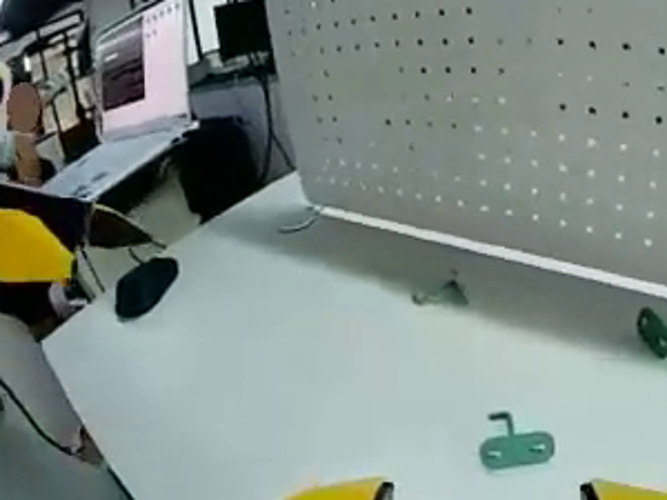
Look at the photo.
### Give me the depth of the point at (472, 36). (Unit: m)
0.342 m.

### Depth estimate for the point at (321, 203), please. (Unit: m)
0.601 m.

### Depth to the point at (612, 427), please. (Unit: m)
0.238 m.

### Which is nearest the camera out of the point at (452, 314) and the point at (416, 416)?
The point at (416, 416).

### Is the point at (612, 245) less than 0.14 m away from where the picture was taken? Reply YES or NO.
NO.

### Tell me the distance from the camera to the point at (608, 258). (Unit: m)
0.346 m.

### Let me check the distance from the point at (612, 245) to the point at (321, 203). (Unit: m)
0.364 m.

